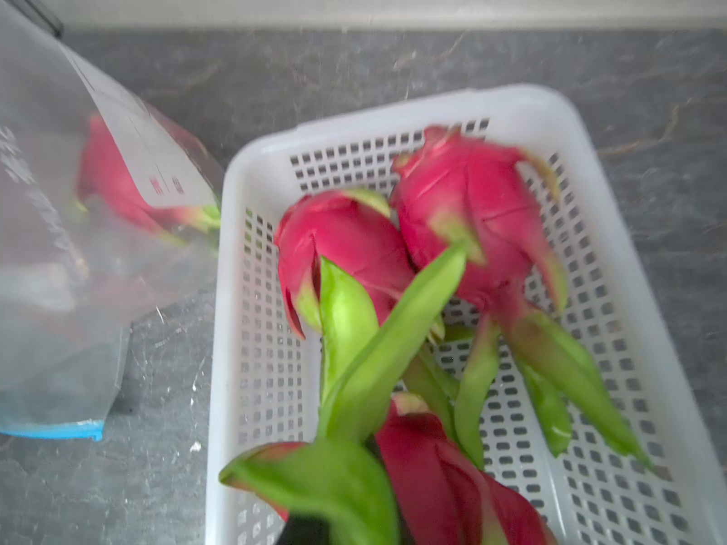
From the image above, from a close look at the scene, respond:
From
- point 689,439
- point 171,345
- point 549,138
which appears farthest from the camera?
point 171,345

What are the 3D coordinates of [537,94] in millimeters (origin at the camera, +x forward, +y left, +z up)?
(230, -127, 122)

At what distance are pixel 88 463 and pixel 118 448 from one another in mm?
33

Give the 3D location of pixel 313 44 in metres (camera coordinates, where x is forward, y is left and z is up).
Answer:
(0.423, 0.070, 0.296)

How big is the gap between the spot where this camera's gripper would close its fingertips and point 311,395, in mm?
204

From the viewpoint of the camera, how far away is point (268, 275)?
10.19 inches

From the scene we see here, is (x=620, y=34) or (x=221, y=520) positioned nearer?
(x=221, y=520)

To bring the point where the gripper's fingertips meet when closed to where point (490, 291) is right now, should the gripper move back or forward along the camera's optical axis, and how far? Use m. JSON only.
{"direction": "forward", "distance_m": 0.107}

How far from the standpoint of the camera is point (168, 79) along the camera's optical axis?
17.30 inches

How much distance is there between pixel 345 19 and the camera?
1.436ft

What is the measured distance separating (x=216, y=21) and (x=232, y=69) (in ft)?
0.371

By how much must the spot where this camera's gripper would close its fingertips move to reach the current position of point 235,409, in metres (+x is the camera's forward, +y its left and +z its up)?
(0.098, 0.080, -0.032)

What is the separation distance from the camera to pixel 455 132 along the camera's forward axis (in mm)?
211

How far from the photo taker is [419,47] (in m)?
0.399

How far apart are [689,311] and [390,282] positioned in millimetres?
272

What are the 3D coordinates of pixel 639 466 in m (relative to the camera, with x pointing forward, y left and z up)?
(0.184, -0.160, -0.105)

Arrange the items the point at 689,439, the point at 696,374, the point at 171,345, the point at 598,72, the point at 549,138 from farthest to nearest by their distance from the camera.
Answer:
the point at 598,72
the point at 171,345
the point at 696,374
the point at 549,138
the point at 689,439

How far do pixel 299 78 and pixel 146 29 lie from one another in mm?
307

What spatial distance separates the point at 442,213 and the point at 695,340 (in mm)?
255

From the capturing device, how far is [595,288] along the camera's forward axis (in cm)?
19.9

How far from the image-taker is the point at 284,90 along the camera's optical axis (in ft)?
1.328

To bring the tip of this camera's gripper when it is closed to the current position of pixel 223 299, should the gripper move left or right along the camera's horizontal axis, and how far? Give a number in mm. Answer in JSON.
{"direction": "left", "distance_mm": 96}

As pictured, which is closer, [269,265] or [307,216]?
[307,216]

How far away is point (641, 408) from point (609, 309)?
55 mm

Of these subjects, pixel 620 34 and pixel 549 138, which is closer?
pixel 549 138

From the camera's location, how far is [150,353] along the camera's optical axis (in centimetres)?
31.7

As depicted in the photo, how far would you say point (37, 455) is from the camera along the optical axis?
29.9 centimetres
